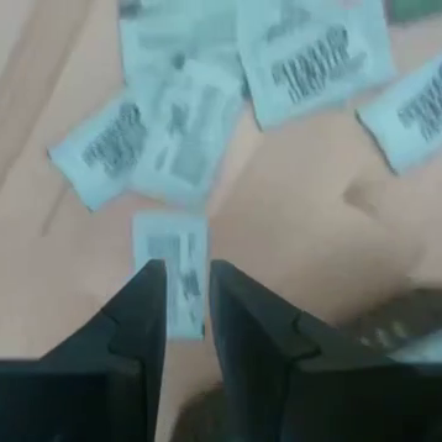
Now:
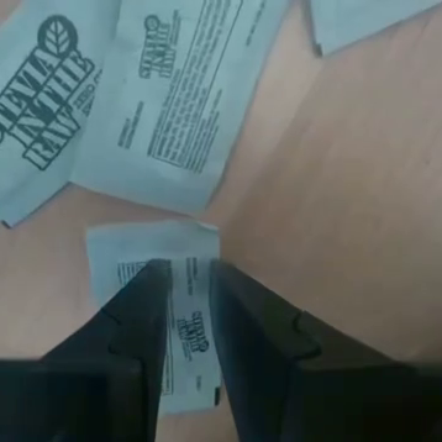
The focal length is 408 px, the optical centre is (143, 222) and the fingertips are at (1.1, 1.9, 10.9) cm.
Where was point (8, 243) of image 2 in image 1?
[89, 221]
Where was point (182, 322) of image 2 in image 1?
[183, 276]
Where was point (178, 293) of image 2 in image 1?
[183, 254]
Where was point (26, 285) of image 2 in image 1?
[95, 246]
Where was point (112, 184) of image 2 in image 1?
[150, 189]
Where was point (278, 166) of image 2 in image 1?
[240, 184]
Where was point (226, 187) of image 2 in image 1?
[212, 195]
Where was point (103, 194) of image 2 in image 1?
[145, 196]
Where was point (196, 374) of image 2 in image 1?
[190, 310]
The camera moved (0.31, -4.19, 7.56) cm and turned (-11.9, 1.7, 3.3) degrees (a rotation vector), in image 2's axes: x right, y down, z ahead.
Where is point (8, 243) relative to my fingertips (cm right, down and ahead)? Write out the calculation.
In image 1: (89, 221)
Lens distortion: small
With the camera's turn undone = (89, 221) rotated by (11.9, -1.7, -3.3) degrees = (73, 138)
Disparity in y = 138 - 243 = -105 px
Pixels from centre = 138 - 222 = -84 px
Depth = (focal length · move down - pixels from centre · move ahead) / disparity = (408 · (-4.19) - (-84) · 7.56) / (-105) = (-1709.52 - (-635.04)) / (-105) = -1074.48 / (-105) = 10.2 cm
Right of the camera = (x - centre x) · depth / focal length = (8 - 143) · 10.2 / 408 = -3.4 cm
Down from the camera = (y - centre y) · depth / focal length = (243 - 222) · 10.2 / 408 = 0.5 cm
Offset = (right, down, depth) - fingertips = (-3.4, 0.5, 10.2) - (1.1, 1.9, 10.9) = (-4.5, -1.4, -0.7) cm
Would closing now pinch that exact spot? maybe
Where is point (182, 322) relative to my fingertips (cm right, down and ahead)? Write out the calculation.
In image 1: (183, 276)
Lens distortion: small
With the camera's turn undone = (183, 276) rotated by (11.9, -1.7, -3.3) degrees = (171, 189)
Disparity in y = 189 - 322 = -133 px
Pixels from centre = 189 - 222 = -33 px
Depth = (focal length · move down - pixels from centre · move ahead) / disparity = (408 · (-4.19) - (-33) · 7.56) / (-133) = (-1709.52 - (-249.48)) / (-133) = -1460.04 / (-133) = 11.0 cm
Right of the camera = (x - centre x) · depth / focal length = (182 - 143) · 11.0 / 408 = 1.1 cm
Down from the camera = (y - centre y) · depth / focal length = (322 - 222) · 11.0 / 408 = 2.7 cm
Offset = (right, down, depth) - fingertips = (1.1, 2.7, 11.0) - (1.1, 1.9, 10.9) = (0.0, 0.8, 0.1) cm
Would closing now pinch that exact spot? yes
